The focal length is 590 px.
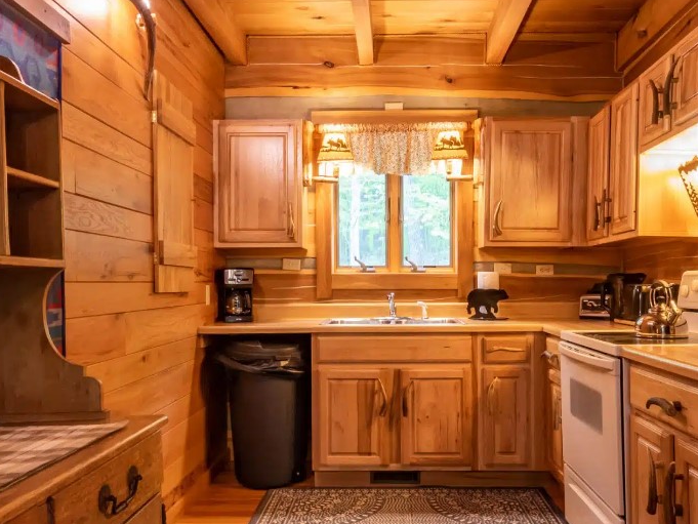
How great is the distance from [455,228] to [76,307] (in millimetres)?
2457

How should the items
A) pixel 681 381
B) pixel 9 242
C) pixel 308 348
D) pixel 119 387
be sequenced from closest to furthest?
1. pixel 9 242
2. pixel 681 381
3. pixel 119 387
4. pixel 308 348

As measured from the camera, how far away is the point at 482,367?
10.2 feet

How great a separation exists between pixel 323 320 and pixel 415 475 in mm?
1090

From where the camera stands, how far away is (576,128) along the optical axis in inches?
136

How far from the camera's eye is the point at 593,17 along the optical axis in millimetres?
3397

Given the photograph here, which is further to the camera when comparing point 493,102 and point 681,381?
point 493,102

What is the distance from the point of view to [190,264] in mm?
2983

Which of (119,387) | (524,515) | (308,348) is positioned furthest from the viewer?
(308,348)

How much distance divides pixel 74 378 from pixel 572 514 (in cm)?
215

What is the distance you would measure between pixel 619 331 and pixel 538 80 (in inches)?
71.1

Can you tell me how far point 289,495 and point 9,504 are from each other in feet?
7.79

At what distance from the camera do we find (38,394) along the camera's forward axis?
4.41 ft

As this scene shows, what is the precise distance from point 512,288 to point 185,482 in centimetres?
223

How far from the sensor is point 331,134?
3.71 m

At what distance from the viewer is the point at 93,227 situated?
6.69ft

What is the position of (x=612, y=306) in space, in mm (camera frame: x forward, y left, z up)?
(3347, -1551, -268)

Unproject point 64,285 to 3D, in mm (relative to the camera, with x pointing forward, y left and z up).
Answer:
(1812, 854, -80)

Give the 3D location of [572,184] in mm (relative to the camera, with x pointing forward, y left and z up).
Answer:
(3436, -1324, 446)

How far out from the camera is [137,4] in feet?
7.96

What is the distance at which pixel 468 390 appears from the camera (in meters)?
3.09

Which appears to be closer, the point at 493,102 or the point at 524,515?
the point at 524,515
